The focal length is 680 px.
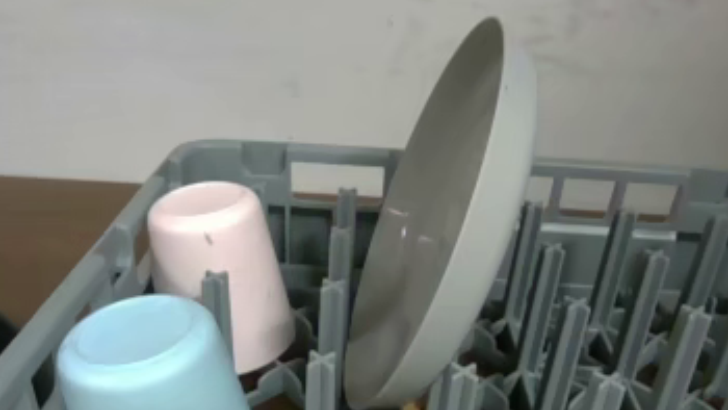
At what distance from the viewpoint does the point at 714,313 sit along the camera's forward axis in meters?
0.437

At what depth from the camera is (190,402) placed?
233 mm

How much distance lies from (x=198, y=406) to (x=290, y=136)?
0.399m

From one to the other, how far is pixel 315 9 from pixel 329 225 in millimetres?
211

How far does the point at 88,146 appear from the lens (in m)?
0.622

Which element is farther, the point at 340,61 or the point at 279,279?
the point at 340,61

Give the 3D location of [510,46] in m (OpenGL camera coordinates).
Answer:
(0.053, 0.057, -0.257)

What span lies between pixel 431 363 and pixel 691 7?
0.452 metres

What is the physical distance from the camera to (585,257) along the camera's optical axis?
439mm

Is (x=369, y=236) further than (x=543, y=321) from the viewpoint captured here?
Yes

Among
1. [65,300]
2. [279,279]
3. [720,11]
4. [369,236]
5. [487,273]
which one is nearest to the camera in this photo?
[487,273]

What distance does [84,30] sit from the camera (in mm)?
582

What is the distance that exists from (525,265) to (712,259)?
110 mm

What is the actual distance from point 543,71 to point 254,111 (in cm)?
24.9

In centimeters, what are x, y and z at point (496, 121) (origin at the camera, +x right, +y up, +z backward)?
(4.5, 2.8, -23.9)

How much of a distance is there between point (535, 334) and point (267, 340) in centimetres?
14.9

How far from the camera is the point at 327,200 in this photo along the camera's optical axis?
0.449 meters

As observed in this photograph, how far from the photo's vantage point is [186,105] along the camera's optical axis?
23.80 inches

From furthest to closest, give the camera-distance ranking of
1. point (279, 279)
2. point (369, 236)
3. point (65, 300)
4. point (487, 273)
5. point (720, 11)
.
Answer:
point (720, 11) → point (369, 236) → point (279, 279) → point (65, 300) → point (487, 273)

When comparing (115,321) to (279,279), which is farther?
(279,279)

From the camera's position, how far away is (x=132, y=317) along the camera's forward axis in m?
0.248

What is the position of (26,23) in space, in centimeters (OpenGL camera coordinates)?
(-29.1, 15.5, -58.1)

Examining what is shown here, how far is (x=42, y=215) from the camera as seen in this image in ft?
1.825
